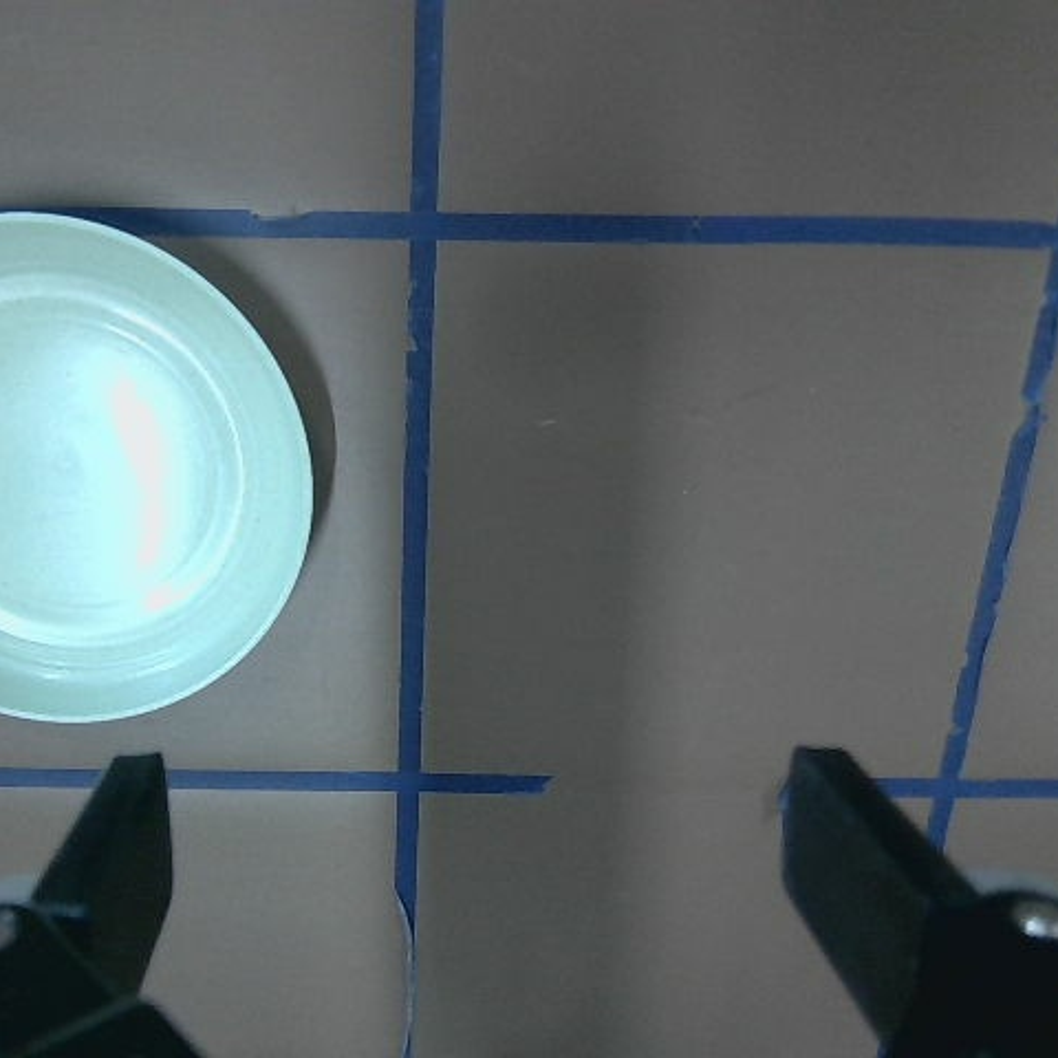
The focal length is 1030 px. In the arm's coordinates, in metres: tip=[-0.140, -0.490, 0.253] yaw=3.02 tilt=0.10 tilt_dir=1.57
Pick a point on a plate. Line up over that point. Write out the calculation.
Plate: pixel (42, 435)
Going straight down, the gripper lands at: (435, 425)
Gap right in the image ≈ -0.152 m
Gap up in the image ≈ 0.000 m
Image right, in the arm's axes = (cos(yaw), sin(yaw)) = (cos(3.02), sin(3.02)) = (-0.993, 0.121)
Image up, in the arm's axes = (-sin(yaw), cos(yaw)) = (-0.121, -0.993)
Move = gap right · image right + gap up · image up = -0.152 · (-0.993, 0.121) + 0.000 · (-0.121, -0.993) = (0.151, -0.018) m
New position = tip + move = (-0.140, -0.490) + (0.151, -0.018) = (0.011, -0.508) m
Distance to move = √(0.151² + (-0.018)²) = 0.152 m
Already lined up (within 0.02 m)? 0.152 ≥ 0.02, so no
